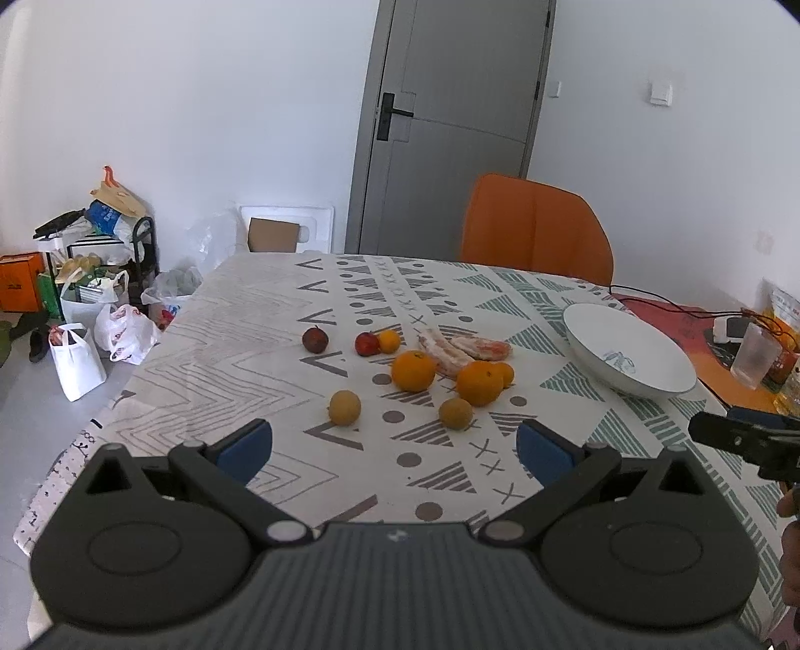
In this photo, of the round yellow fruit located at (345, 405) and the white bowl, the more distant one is the white bowl.
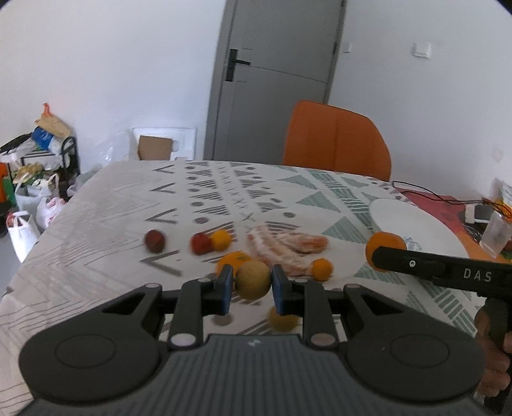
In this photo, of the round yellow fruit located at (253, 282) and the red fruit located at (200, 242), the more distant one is the red fruit.
